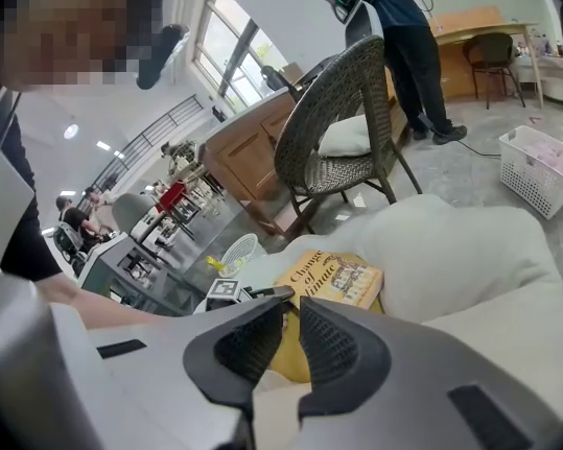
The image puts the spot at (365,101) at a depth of 261 mm.
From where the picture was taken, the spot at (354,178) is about 428 mm away.
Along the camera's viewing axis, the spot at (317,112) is 261 mm out.
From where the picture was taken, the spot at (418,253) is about 217 mm away.
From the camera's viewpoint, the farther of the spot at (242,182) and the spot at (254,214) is the spot at (254,214).
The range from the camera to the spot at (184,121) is 4989 mm.
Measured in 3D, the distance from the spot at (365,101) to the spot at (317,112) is 122 mm.
